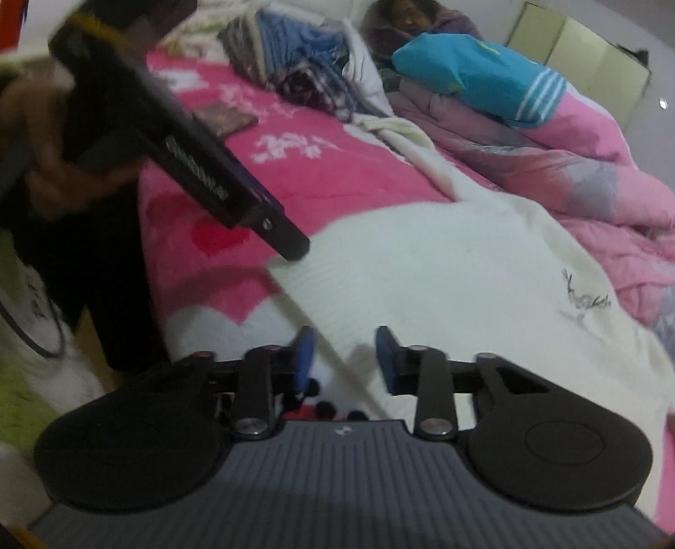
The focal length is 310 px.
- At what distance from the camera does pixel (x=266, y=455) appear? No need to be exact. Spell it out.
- Five centimetres.
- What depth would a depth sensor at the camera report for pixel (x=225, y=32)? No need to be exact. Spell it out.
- Fifty-six centimetres.
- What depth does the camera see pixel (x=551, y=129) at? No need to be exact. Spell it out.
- Fifty centimetres.
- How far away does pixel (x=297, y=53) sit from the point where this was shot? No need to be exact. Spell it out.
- Fifty-five centimetres.
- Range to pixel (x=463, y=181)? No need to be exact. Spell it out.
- Fifty centimetres.
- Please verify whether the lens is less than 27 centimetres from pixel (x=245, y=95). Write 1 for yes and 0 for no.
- 0
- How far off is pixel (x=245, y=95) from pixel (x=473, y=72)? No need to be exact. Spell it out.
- Forty-nine centimetres.
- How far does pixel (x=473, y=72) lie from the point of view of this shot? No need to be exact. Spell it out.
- Fifty-five centimetres.
